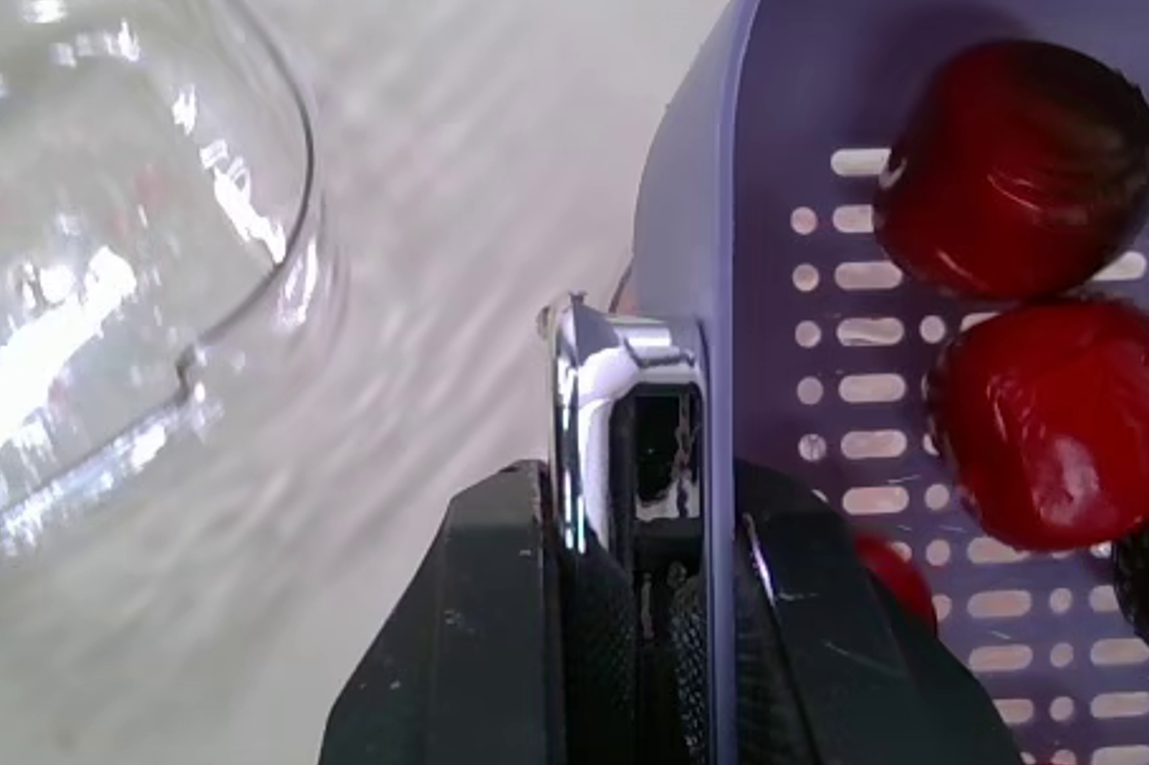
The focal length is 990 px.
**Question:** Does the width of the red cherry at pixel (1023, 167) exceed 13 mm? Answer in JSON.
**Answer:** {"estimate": true}

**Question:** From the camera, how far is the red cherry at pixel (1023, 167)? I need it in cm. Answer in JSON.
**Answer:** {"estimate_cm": 11.2}

